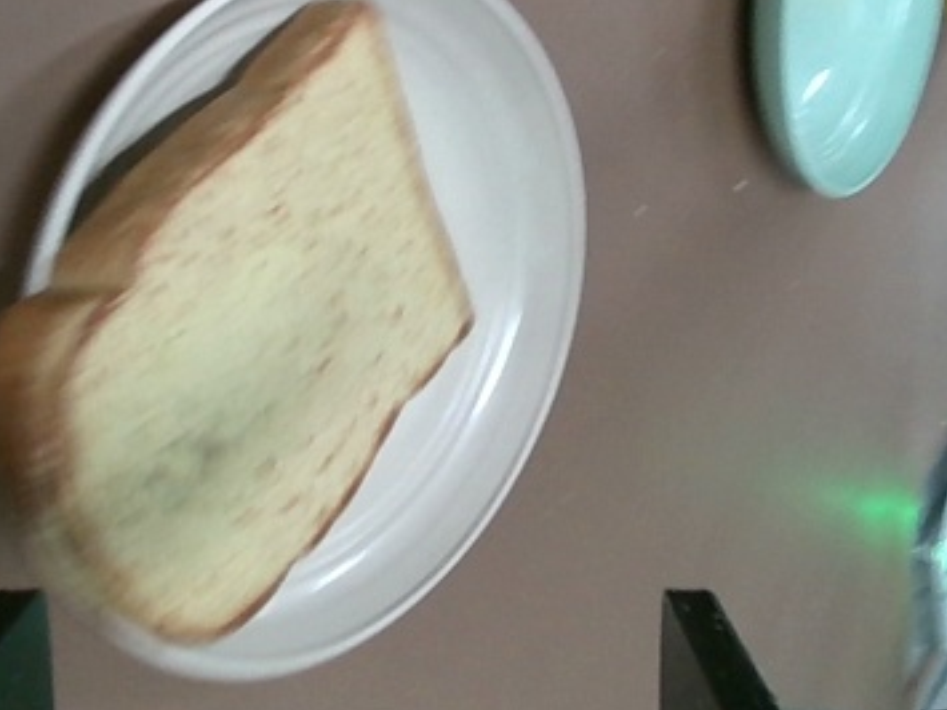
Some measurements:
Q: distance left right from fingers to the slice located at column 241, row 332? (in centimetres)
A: 3.3 centimetres to the left, more or less.
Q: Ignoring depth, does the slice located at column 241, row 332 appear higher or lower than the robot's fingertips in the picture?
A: In the picture, the slice located at column 241, row 332 appears higher than the robot's fingertips.
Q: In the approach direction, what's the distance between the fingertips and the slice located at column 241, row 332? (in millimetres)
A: Roughly 80 millimetres ahead of the tips.
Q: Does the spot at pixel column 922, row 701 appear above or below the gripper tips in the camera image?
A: In the camera image, the spot at pixel column 922, row 701 is below the gripper tips.
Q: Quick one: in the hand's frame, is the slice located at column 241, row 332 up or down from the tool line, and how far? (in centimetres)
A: Move 2.9 centimetres up.
